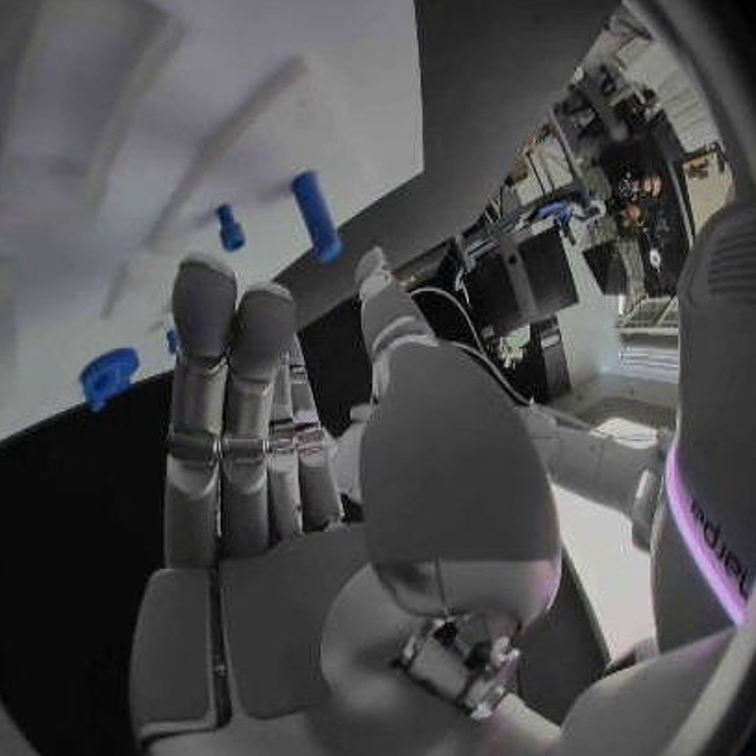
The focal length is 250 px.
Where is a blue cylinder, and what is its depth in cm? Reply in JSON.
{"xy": [325, 239], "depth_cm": 12.4}
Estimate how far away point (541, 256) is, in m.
0.818
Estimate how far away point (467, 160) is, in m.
0.203
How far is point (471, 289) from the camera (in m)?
1.143
